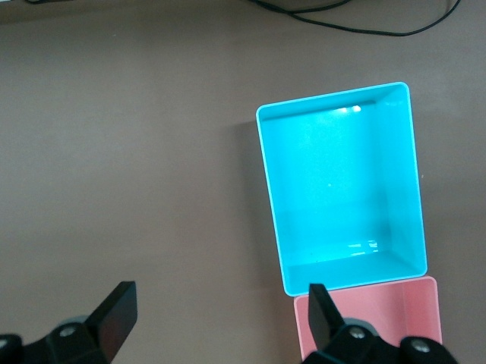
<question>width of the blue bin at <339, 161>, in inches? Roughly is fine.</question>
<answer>10in</answer>
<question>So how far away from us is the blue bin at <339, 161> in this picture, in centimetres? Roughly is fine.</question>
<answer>56cm</answer>
